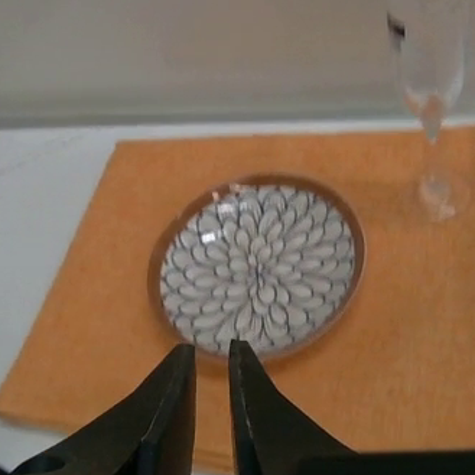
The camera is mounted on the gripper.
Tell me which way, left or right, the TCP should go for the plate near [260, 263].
right

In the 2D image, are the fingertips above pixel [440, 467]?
yes

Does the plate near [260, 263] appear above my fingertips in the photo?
yes

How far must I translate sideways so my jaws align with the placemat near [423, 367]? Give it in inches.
right 6.2in

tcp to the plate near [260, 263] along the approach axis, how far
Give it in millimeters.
~282mm

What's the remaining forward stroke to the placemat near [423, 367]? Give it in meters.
~0.154m

